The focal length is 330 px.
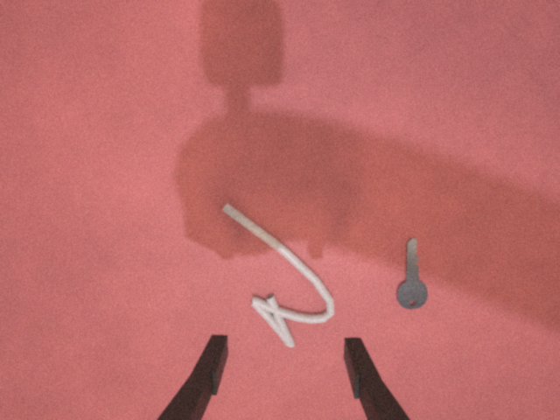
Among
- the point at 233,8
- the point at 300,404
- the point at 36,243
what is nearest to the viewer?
the point at 233,8

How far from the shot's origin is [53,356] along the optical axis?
0.780 feet

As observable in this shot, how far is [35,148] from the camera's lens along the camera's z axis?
0.213 meters

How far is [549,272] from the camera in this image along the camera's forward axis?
0.765ft

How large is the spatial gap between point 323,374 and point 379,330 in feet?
0.174

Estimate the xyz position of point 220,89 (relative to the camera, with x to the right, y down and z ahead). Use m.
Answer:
(-0.037, -0.076, 0.209)

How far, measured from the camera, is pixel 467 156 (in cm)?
21.8

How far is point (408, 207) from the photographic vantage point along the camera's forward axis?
0.733 ft

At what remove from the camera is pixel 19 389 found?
242mm

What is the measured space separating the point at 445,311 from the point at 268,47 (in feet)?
0.709

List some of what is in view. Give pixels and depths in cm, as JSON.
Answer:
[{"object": "key", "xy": [411, 281], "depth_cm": 22.9}]

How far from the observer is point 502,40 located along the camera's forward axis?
206 mm

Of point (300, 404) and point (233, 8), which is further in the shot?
point (300, 404)

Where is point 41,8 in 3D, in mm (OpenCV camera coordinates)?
(-143, -121, 199)

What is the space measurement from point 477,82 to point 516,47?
31mm

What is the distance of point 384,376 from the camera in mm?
245

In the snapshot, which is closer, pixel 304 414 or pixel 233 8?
pixel 233 8

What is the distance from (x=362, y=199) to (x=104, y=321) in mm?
199
